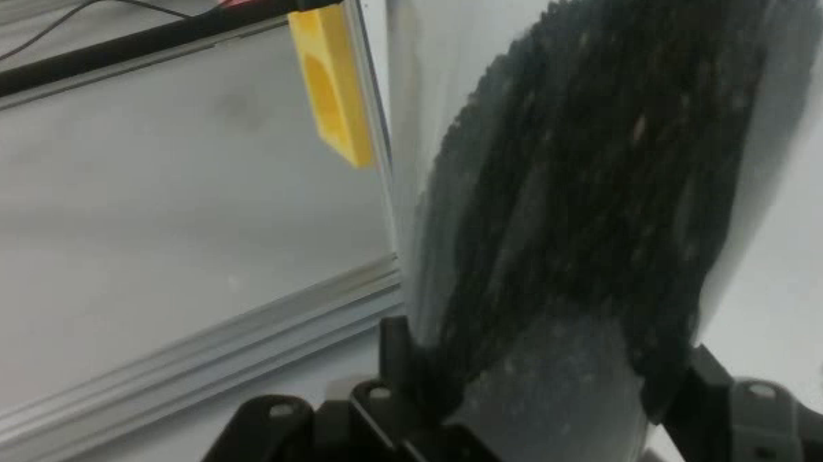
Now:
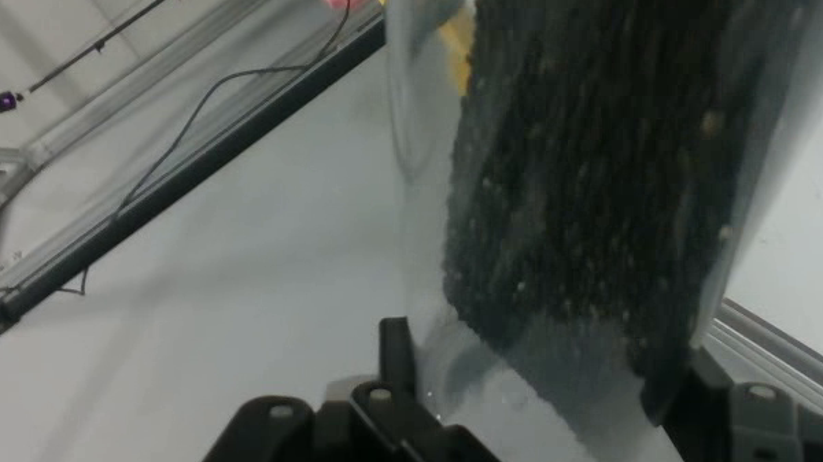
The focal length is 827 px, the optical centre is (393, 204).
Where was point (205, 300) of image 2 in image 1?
out of view
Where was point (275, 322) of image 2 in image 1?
[64, 282]
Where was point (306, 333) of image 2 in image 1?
[96, 300]
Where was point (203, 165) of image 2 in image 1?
[52, 67]
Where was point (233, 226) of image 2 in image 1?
[50, 179]
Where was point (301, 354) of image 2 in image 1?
[83, 319]
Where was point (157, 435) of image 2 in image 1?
out of view
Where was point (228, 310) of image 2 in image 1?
[16, 258]
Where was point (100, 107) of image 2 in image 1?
out of view
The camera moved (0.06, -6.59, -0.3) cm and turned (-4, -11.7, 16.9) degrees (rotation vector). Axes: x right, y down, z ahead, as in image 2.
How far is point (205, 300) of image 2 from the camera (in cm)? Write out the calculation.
Same point in image 1: out of view, so can't triangulate
Depth by eye: about 153.7 cm
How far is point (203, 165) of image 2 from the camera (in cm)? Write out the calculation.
Same point in image 1: (52, 67)
Lens distortion: small
Corrected for the turn = (52, 67) rotated by (4, 11.7, -16.9) degrees = (201, 94)
Parallax in y = 94 - 165 = -71 px
Pixels from centre = 94 - 204 = -110 px
Depth = (focal length * move down - pixels from centre * move ahead) / parallax = (827 * (-6.59) - (-110) * (-0.3)) / (-71) = (-5449.93 - 33) / (-71) = -5482.93 / (-71) = 77.2 cm
